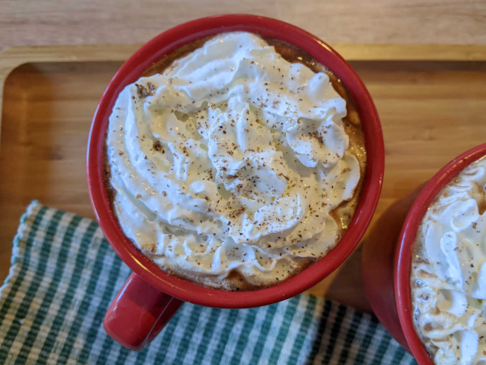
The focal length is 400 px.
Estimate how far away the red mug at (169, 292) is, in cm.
13.0
